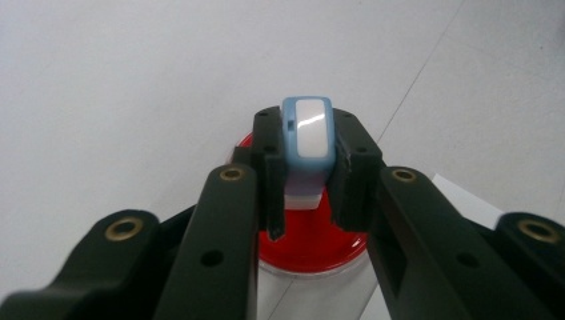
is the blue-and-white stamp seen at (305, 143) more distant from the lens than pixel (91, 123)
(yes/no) No.
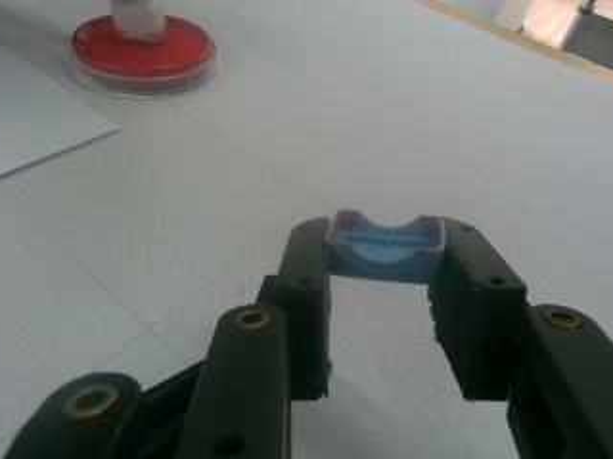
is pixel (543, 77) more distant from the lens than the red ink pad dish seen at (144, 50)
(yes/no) Yes.
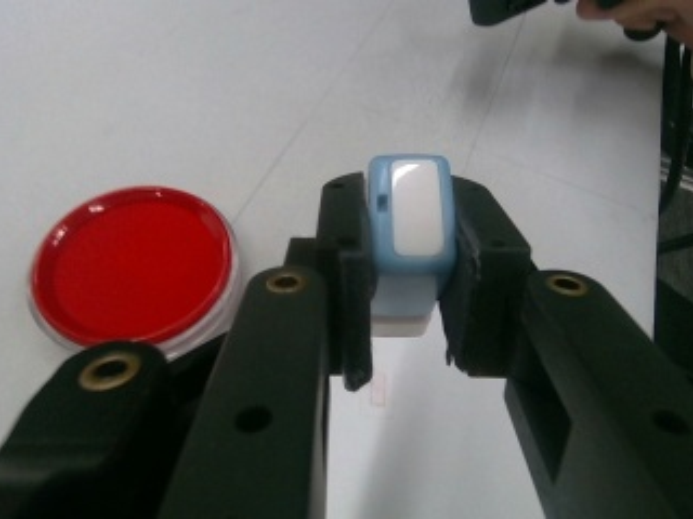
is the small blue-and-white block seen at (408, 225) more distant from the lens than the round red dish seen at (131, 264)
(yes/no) No.
